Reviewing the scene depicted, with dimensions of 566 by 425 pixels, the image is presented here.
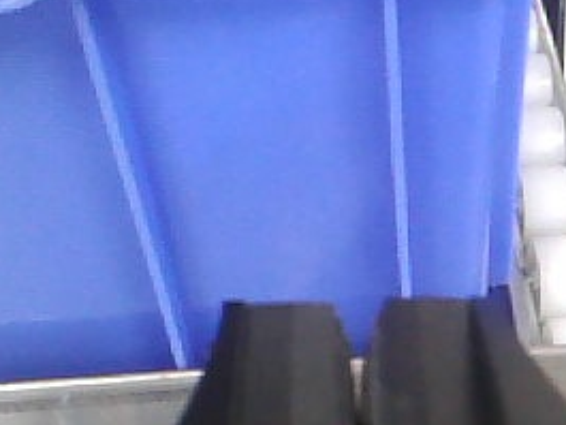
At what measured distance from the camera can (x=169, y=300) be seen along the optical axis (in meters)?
0.293

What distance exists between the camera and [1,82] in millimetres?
249

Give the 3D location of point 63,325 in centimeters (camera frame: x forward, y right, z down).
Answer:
(31.3, -6.2, 3.2)

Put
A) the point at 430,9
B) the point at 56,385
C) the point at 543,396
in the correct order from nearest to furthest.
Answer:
the point at 543,396 < the point at 430,9 < the point at 56,385

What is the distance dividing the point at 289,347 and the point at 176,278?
7.74 inches

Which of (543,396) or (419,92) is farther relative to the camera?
(419,92)

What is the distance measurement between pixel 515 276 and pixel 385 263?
5.8 cm

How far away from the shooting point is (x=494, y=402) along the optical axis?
0.311ft

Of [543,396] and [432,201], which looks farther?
[432,201]

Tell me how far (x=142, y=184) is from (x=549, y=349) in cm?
12.0

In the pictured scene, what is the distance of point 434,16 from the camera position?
0.766 ft

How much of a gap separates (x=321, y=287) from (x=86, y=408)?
7.6 cm

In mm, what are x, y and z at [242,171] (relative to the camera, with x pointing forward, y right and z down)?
(272, -10, -10)

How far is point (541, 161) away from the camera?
0.490m

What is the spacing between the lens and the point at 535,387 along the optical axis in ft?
0.318

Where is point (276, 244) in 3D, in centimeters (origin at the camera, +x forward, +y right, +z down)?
(28.9, -0.2, 0.9)

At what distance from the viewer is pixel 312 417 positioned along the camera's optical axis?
0.312ft

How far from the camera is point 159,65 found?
0.247 meters

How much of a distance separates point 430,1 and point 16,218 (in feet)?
0.409

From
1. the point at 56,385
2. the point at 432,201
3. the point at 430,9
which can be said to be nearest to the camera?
the point at 430,9

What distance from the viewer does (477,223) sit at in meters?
0.281

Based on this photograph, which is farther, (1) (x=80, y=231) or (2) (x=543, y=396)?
(1) (x=80, y=231)
